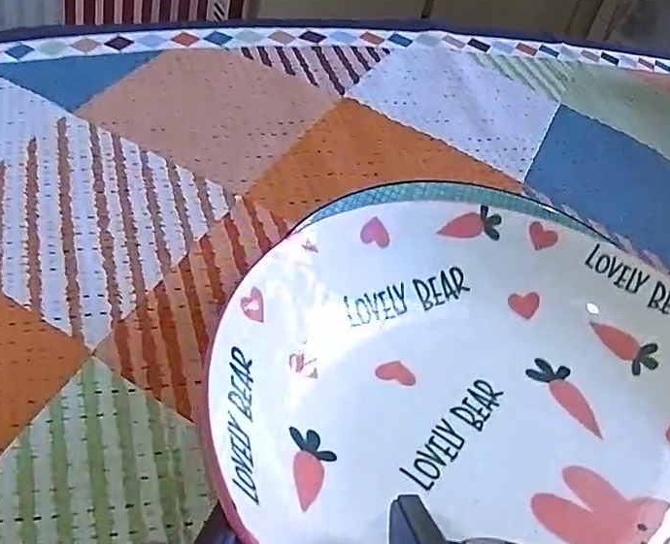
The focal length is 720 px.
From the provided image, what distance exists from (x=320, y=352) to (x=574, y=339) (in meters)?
0.082

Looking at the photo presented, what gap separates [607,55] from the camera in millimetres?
585

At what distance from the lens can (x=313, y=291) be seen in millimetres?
184

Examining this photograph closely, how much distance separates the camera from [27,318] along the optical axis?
28.5 centimetres

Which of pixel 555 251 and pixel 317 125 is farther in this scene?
pixel 317 125

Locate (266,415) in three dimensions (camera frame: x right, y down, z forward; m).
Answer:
(-0.015, 0.032, 0.158)

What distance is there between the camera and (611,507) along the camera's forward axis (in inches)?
6.95

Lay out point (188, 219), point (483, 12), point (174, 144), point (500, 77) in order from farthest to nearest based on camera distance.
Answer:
point (483, 12) > point (500, 77) > point (174, 144) > point (188, 219)

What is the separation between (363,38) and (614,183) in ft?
0.673

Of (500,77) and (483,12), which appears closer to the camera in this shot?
(500,77)

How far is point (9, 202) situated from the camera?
0.330m

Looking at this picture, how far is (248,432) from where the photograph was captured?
15.1 centimetres

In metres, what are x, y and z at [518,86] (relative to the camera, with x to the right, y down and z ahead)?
(0.131, -0.135, 0.501)

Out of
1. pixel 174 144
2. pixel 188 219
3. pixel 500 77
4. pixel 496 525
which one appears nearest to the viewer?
pixel 496 525

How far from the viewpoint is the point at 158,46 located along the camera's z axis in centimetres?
45.7

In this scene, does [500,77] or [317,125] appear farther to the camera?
[500,77]

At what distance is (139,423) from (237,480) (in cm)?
13.6

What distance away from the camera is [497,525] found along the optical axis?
0.164 meters

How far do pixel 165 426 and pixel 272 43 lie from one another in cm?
30.8

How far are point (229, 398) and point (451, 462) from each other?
59 millimetres

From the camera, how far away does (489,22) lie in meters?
1.348

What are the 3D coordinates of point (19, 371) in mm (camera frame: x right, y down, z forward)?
(-125, 38, 266)

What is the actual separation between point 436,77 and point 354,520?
390 millimetres
